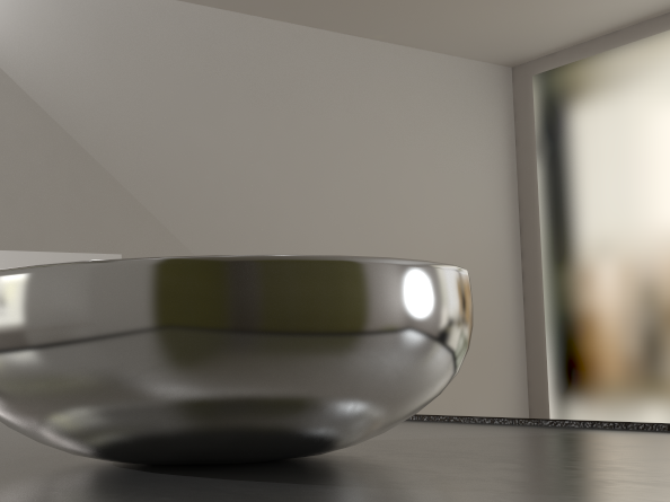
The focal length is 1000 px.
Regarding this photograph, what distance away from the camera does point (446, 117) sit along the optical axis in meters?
5.17

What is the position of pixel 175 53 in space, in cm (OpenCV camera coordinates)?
(-68, -84, 424)

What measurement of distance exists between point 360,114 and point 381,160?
9.7 inches

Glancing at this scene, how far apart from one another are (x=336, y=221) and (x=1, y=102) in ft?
5.34

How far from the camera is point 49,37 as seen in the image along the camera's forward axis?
3.90 meters

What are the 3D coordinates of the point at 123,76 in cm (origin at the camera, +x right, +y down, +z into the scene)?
(-87, -72, 407)

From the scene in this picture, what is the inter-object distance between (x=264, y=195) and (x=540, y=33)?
1620mm

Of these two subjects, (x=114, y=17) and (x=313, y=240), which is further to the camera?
(x=313, y=240)

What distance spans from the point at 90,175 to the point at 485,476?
365cm

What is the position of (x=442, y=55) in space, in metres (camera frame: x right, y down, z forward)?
(0.55, -1.00, 5.20)

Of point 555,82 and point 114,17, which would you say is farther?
point 555,82

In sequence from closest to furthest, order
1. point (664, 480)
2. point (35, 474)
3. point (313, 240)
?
point (664, 480), point (35, 474), point (313, 240)

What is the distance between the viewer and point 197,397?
46 cm

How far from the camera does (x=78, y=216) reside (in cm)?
388

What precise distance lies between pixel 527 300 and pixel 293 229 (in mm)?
1504

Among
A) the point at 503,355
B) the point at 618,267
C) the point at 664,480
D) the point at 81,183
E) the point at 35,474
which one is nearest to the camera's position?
the point at 664,480

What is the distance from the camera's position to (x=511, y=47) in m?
5.17

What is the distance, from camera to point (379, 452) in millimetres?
601

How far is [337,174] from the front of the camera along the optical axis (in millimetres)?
4701

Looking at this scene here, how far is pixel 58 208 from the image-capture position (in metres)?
3.84

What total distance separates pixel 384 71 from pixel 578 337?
163 cm

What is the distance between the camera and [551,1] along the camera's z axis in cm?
453

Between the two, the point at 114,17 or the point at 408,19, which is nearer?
the point at 114,17
